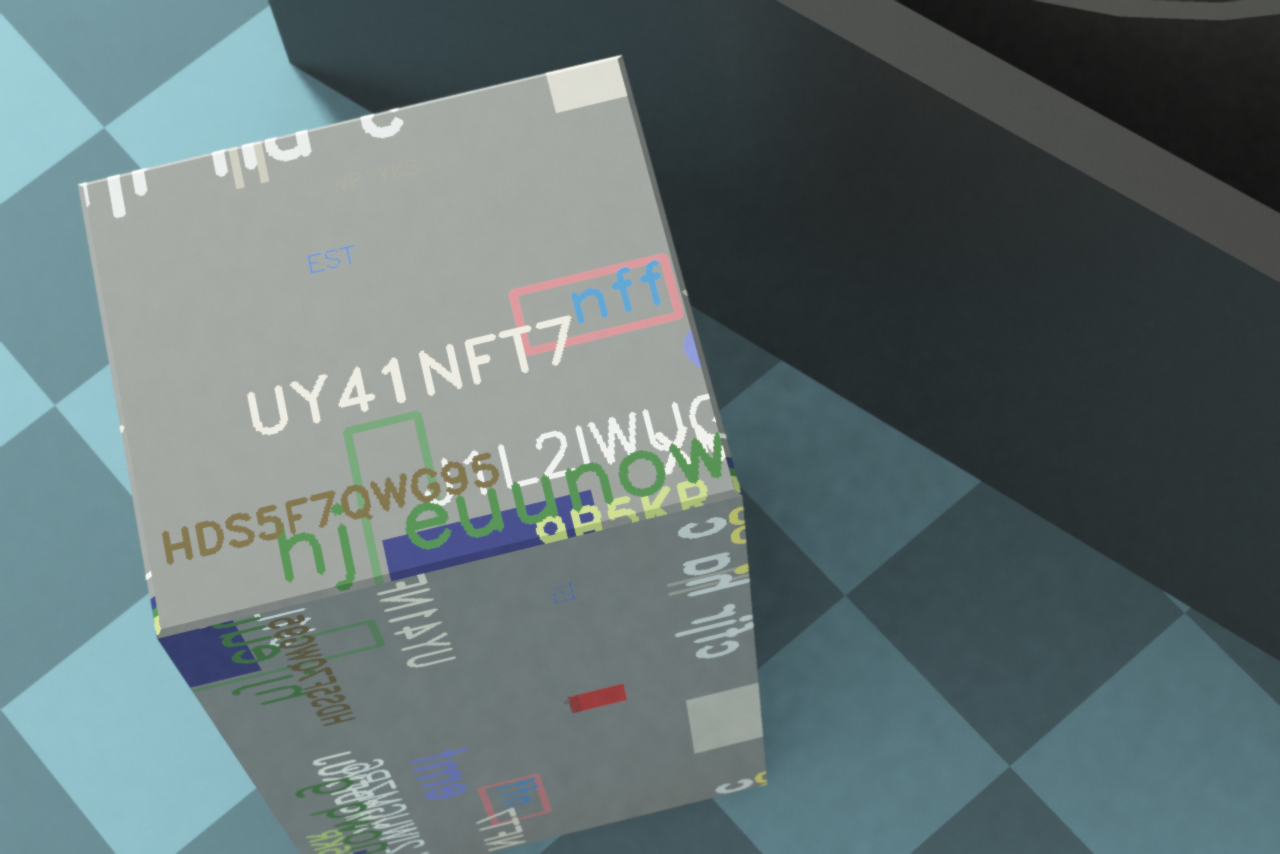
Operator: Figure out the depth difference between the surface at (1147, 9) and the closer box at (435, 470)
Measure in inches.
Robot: 2.2
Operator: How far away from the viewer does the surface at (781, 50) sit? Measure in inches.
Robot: 15.8
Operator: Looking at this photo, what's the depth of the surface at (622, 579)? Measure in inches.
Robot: 14.5
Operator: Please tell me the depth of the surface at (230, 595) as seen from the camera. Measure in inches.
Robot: 13.8
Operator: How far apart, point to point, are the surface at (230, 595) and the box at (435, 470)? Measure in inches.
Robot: 1.2
